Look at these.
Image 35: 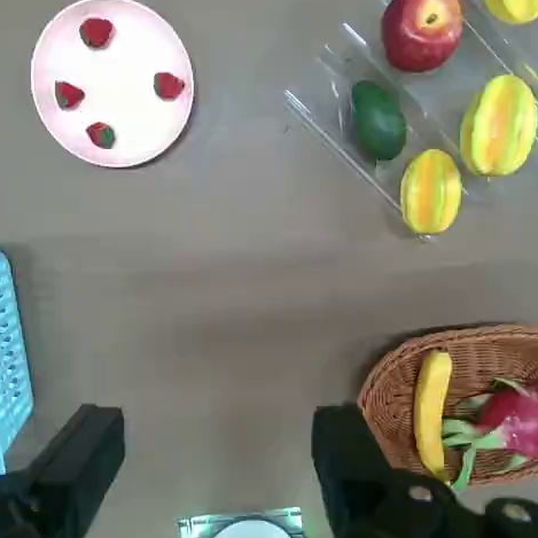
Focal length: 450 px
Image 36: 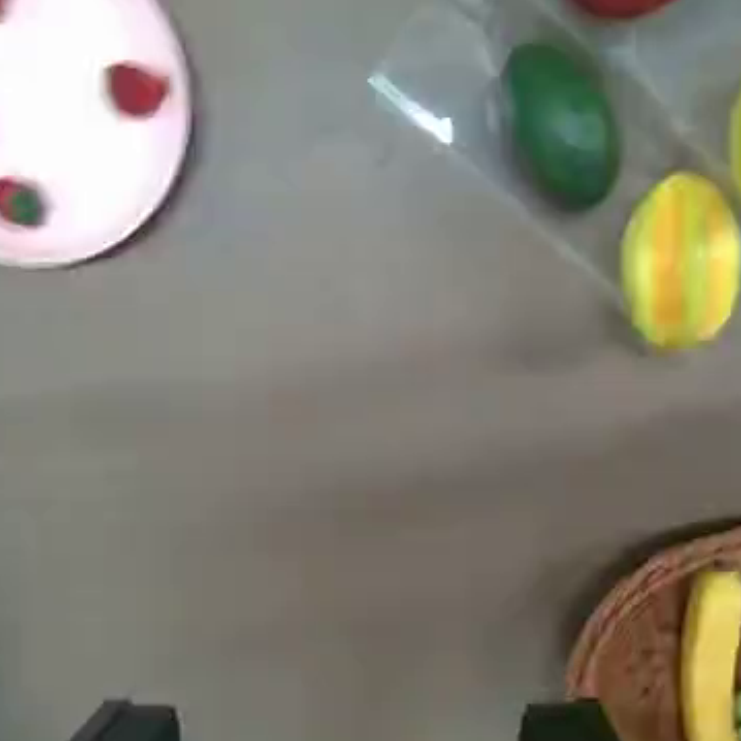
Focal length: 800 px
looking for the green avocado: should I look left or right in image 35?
right
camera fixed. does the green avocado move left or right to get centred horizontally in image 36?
left
